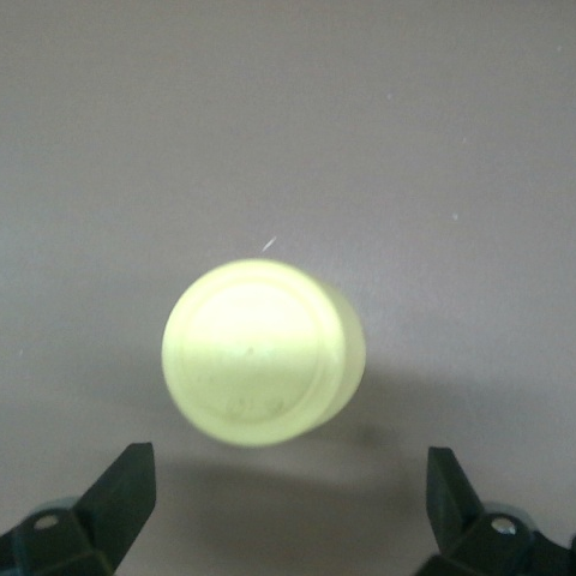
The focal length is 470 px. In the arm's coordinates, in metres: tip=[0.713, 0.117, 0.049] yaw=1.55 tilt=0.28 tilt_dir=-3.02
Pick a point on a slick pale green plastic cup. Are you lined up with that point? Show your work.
Slick pale green plastic cup: at (265, 342)
Where the gripper would land: (306, 436)
Gap right in the picture ~ -0.005 m
Gap up in the picture ~ 0.040 m
Picture right, in the arm's axes = (cos(yaw), sin(yaw)) = (cos(1.55), sin(1.55)) = (0.021, 1.000)
Picture up, in the arm's axes = (-sin(yaw), cos(yaw)) = (-1.000, 0.021)
Move = gap right * picture right + gap up * picture up = -0.005 * (0.021, 1.000) + 0.040 * (-1.000, 0.021) = (-0.040, -0.004) m
Goal = tip + move = (0.713, 0.117) + (-0.040, -0.004) = (0.673, 0.113) m
Length of the move = sqrt((-0.040)**2 + (-0.004)**2) = 0.040 m
Lined up (within 0.02 m)? 0.040 >= 0.02, so no
